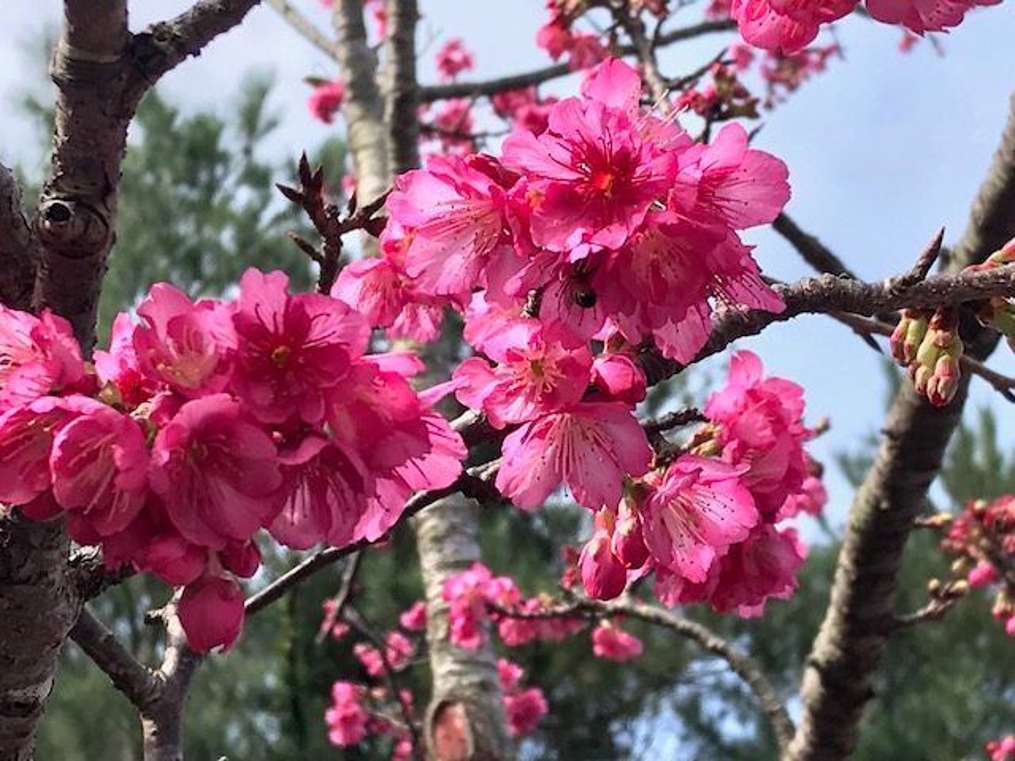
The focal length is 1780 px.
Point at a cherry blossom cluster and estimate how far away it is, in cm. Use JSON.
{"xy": [716, 504], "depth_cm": 35.6}
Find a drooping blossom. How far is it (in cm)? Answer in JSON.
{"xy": [589, 175], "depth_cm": 31.7}
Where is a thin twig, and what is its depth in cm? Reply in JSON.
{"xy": [341, 595], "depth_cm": 79.6}
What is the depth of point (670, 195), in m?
0.312
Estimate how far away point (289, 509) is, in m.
0.301
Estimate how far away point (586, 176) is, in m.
0.317
